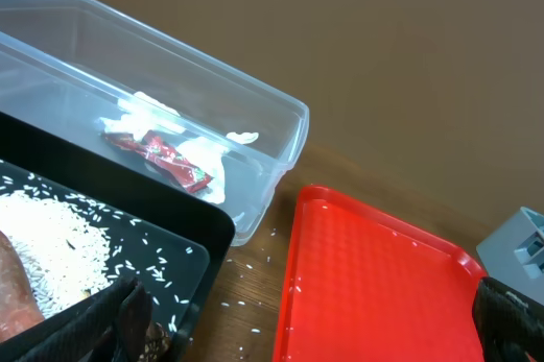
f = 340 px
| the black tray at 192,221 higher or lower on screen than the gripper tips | higher |
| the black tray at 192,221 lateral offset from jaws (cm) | left 10.8 |
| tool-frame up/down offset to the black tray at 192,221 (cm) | down 10.2 |
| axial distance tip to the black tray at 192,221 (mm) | 187 |
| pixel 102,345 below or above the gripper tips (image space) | below |
